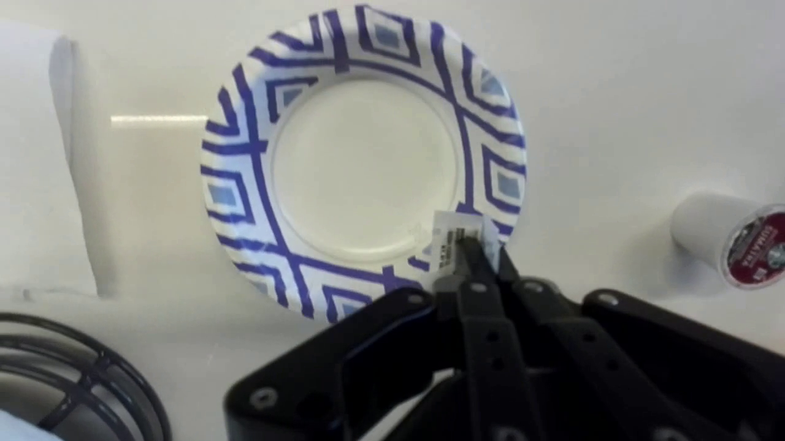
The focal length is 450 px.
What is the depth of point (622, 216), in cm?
26.7
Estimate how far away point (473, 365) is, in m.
0.09
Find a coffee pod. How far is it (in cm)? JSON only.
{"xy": [711, 233], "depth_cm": 23.9}
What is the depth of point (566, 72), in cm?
23.6
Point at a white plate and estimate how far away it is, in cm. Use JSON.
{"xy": [368, 171], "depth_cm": 23.8}
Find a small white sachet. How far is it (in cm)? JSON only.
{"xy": [445, 235], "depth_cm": 15.8}
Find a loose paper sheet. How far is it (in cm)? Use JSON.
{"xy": [37, 165], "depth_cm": 20.8}
